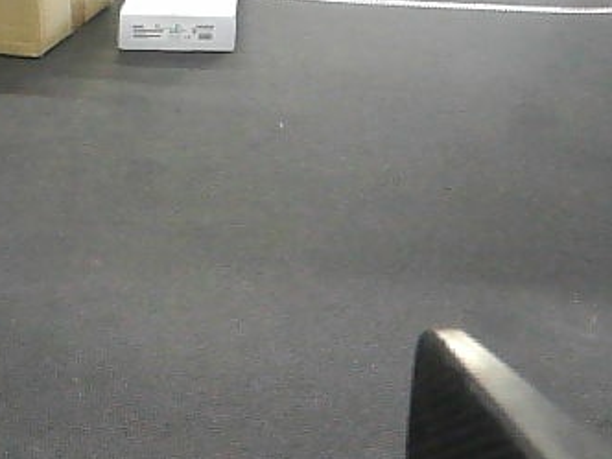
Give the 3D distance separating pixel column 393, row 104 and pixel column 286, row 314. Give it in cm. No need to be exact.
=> 40 centimeters
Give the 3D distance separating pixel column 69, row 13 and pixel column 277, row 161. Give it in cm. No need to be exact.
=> 42 centimeters
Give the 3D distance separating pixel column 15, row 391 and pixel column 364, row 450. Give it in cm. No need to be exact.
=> 20 centimeters
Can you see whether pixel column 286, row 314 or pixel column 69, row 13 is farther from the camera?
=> Pixel column 69, row 13
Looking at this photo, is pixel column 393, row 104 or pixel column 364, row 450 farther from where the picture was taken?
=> Pixel column 393, row 104
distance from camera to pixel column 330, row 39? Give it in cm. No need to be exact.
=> 112 centimeters
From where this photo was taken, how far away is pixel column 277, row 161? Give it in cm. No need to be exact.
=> 81 centimeters
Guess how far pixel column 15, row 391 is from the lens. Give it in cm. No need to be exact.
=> 51 centimeters
